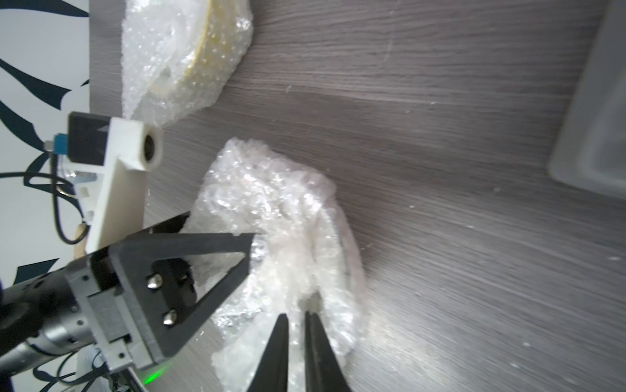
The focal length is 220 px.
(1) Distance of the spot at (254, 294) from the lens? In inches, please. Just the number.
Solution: 5.3
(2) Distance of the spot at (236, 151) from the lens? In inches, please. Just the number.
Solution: 5.4
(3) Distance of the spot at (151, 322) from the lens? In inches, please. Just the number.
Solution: 4.5
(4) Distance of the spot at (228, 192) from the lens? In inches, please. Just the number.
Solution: 5.4
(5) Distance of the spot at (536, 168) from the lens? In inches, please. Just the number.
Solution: 4.5
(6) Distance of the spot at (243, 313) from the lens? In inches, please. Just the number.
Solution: 5.4
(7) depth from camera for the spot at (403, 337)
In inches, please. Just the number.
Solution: 6.2
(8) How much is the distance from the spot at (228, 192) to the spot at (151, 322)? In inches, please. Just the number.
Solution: 3.0
